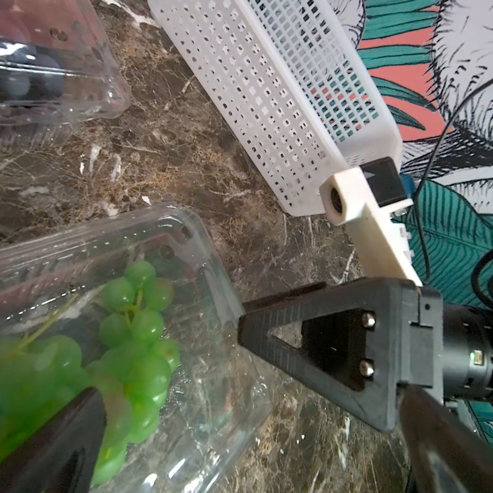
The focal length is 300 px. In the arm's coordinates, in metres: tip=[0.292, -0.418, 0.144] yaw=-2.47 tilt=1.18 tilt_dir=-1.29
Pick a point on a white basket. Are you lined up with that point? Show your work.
White basket: pixel (252, 26)
Where the gripper would land if lowered straight down: (151, 411)
Error right in the image ≈ 0.016 m
Error up in the image ≈ 0.250 m
Image right, in the arm's axes = (cos(yaw), sin(yaw)) = (cos(-2.47), sin(-2.47)) = (-0.783, -0.622)
Image up, in the arm's axes = (-sin(yaw), cos(yaw)) = (0.622, -0.783)
Move = error right · image right + error up · image up = 0.016 · (-0.783, -0.622) + 0.250 · (0.622, -0.783) = (0.143, -0.206) m
New position = tip + move = (0.292, -0.418) + (0.143, -0.206) = (0.435, -0.624) m
Length of the move = √(0.143² + (-0.206)²) = 0.251 m
Lined up (within 0.02 m)? 0.251 ≥ 0.02, so no
